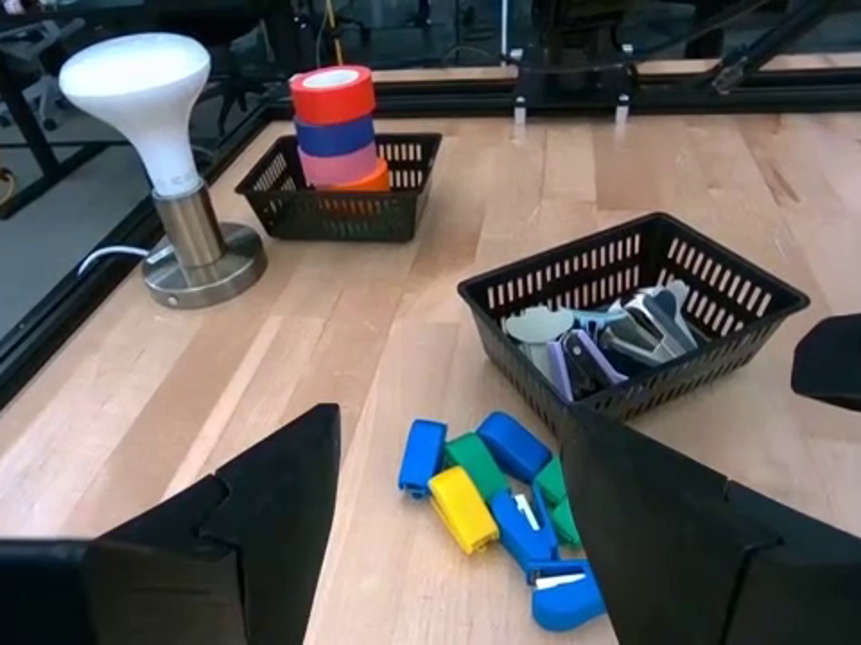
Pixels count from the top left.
<question>Which direction word would guide someone correctly about where the tape seen at (330,90) is relative to the lamp seen at (131,79), left or right?</question>
<answer>right</answer>
<question>When swapping the lamp seen at (131,79) and the tape seen at (330,90), which object travels toward the right of the frame: the tape seen at (330,90) or the lamp seen at (131,79)?</question>
<answer>the lamp</answer>
